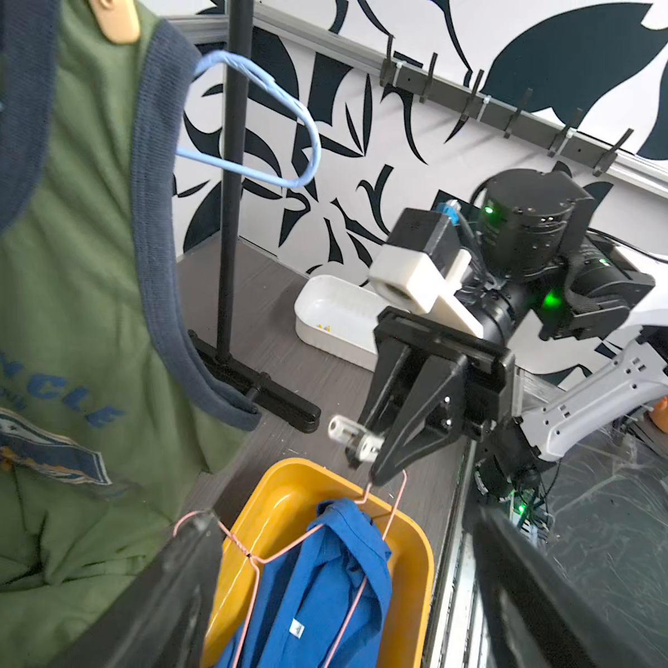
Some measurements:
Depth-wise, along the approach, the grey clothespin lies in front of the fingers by 114 mm.
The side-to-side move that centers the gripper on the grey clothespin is 7 mm to the right.
